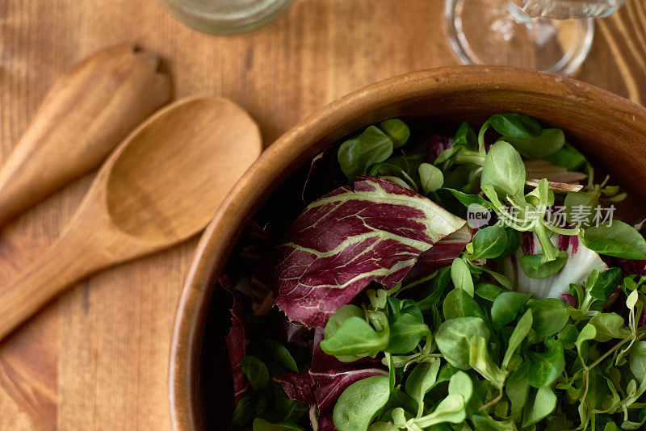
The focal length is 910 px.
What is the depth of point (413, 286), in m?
0.425
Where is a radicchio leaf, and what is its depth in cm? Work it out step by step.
Pixel: (354, 245)
Opposite edges: (276, 292), (431, 202)
Apparent span = √((431 − 276)² + (292 − 202)²) = 179 px
Physical span ≈ 8.1 cm
Distance = focal length × physical span ÷ apparent span = 910 × 8.1 ÷ 179 = 41.2 cm
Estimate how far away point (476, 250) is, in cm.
40.4
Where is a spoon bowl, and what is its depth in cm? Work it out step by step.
Pixel: (178, 169)
Opposite edges: (117, 227), (243, 110)
Apparent span = √((243 − 117)² + (227 − 110)²) = 172 px
Physical span ≈ 9.3 cm
Distance = focal length × physical span ÷ apparent span = 910 × 9.3 ÷ 172 = 49.2 cm
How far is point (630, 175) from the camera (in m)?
0.454
